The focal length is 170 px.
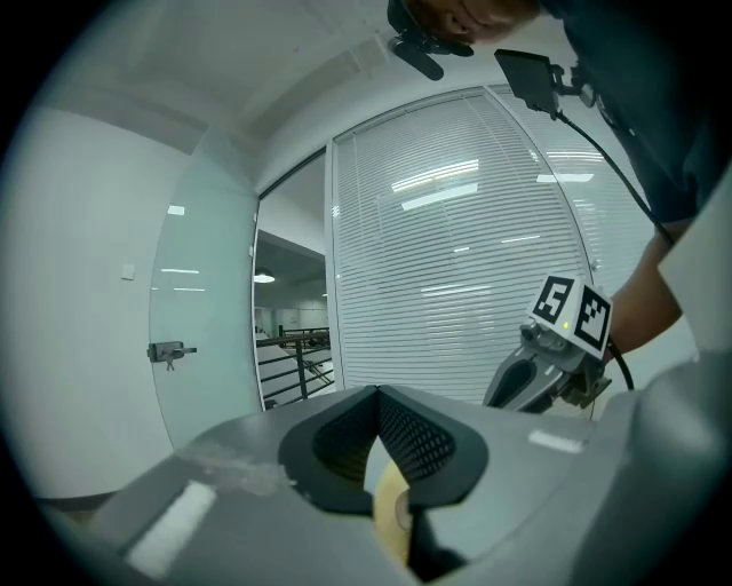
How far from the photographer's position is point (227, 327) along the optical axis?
910mm

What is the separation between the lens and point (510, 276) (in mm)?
528

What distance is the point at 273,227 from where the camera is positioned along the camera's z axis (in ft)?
5.760

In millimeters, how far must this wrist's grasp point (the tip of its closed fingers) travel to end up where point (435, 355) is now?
598

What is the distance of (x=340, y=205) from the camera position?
87.4 cm

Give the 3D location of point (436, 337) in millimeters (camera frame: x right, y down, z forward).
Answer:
(256, 161, 631)

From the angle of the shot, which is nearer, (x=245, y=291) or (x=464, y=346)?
(x=464, y=346)

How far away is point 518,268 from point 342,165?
107.6 cm

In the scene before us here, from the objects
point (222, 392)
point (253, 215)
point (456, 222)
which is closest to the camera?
point (456, 222)

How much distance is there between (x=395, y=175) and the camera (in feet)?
2.484

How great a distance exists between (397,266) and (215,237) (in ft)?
3.584

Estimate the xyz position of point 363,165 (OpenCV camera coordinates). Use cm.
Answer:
(-3.8, -74.0, 84.4)

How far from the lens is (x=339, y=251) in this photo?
33.24 inches

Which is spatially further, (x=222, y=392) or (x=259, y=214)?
(x=259, y=214)

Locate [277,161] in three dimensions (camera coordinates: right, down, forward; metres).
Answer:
(-0.843, -1.218, 1.229)

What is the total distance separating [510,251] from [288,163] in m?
1.609

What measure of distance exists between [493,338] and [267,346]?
1.833 m

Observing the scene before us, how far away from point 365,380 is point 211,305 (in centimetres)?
93.9

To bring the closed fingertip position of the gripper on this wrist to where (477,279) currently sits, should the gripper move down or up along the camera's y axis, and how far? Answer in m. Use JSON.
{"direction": "up", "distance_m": 0.111}

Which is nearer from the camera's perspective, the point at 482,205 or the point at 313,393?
the point at 482,205

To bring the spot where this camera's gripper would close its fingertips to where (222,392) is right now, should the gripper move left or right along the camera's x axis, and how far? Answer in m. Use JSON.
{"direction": "left", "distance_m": 0.858}

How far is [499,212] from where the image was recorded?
550mm

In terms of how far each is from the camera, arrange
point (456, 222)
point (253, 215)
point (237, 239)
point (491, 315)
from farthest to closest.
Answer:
point (253, 215) → point (237, 239) → point (456, 222) → point (491, 315)

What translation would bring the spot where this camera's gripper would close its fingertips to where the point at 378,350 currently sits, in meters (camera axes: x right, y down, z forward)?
(0.027, 0.185, 0.609)

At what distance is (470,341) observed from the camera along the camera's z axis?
22.67 inches

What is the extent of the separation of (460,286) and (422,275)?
15.3 centimetres

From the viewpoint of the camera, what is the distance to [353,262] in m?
0.804
